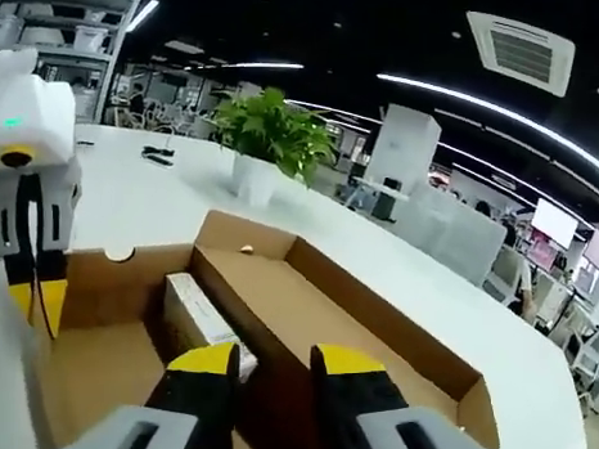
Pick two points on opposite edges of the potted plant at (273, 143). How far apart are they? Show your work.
Real span: about 25.8 cm
Opposite edges: (236, 156), (324, 127)
Apparent span = sqrt((324 - 236)^2 + (156 - 127)^2) = 93 px
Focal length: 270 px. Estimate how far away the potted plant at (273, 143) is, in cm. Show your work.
Depth = focal length * real span / apparent span = 270 * 25.8 / 93 = 74.9 cm
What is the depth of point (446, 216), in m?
0.908
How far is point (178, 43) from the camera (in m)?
4.199
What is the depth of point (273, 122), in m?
0.679
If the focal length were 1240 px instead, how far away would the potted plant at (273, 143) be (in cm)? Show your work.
Depth = focal length * real span / apparent span = 1240 * 25.8 / 93 = 344.0 cm
